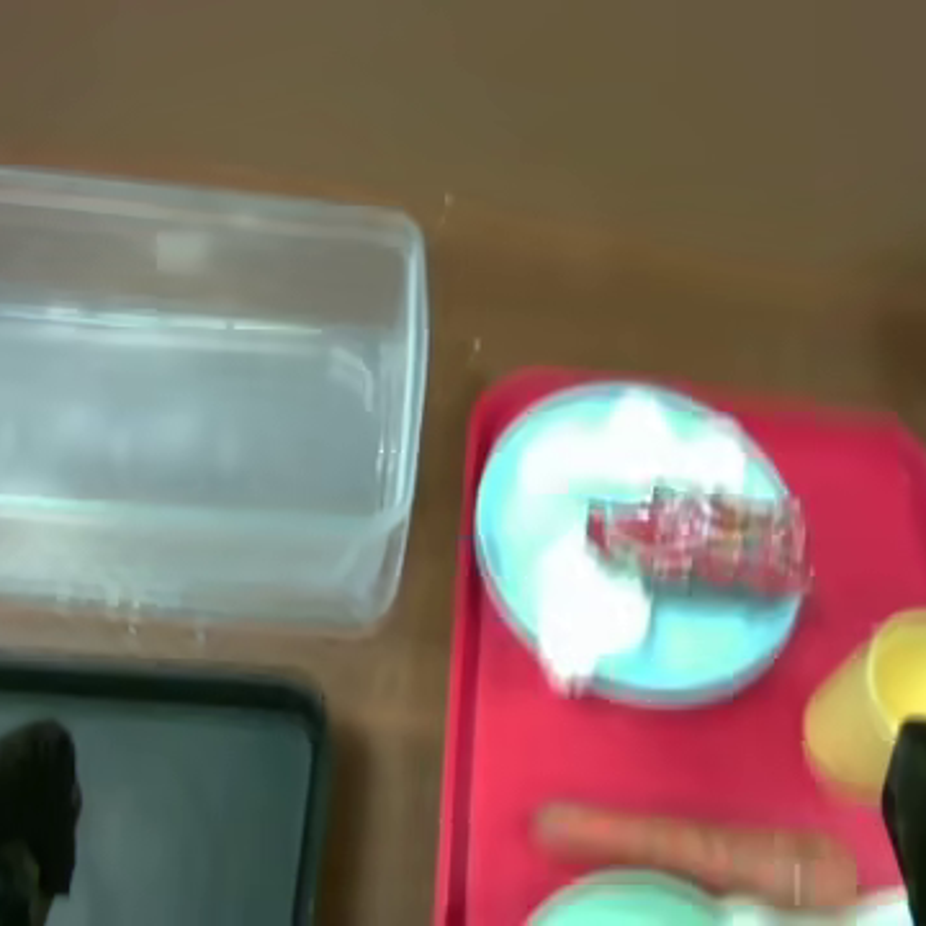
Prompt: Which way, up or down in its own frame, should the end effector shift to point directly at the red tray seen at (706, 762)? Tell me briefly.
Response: You'd move down.

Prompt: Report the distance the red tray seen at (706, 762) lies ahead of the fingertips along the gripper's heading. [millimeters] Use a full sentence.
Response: The approach depth from the fingertips to the red tray seen at (706, 762) is about 239 millimeters.

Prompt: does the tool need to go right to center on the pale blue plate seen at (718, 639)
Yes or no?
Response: yes

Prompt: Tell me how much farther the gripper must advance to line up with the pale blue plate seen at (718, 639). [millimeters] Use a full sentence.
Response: The fingertips would draw level with the pale blue plate seen at (718, 639) after a forward move of 287 millimeters.

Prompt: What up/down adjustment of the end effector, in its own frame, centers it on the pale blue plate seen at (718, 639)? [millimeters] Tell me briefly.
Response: It's 206 millimeters down in the gripper's frame.

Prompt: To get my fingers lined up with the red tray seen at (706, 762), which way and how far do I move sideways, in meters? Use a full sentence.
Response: The side offset from the fingertips to the red tray seen at (706, 762) works out to 0.110 meters to the right.

